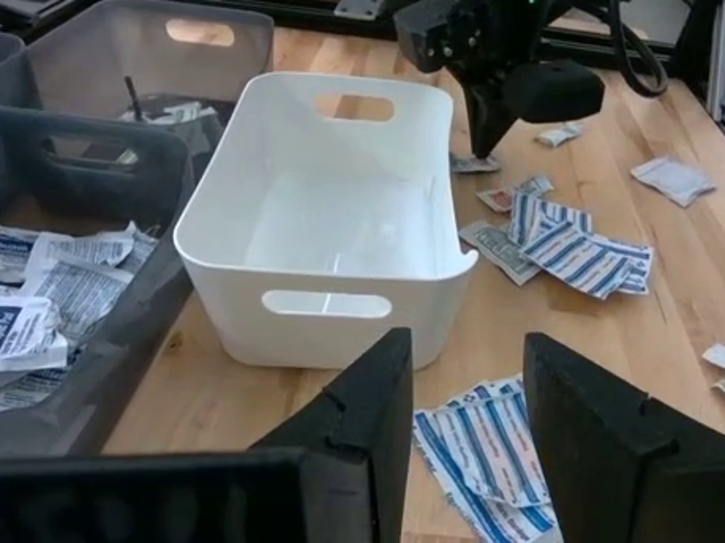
If you swept your gaze across the photo from one side edge to the other, which edge, left or right, should you start from to reach the blue-striped packet at (578, 261) as early as possible?
A) left B) right
B

After a left-right mirror of this image, would the small white packet at (667, 174) sit in the left or right half?
A) right B) left
B

If this photo were rotated a quarter turn anticlockwise, which part would the blue-striped packet at (578, 261) end up in, top or bottom?
A) bottom B) top
B

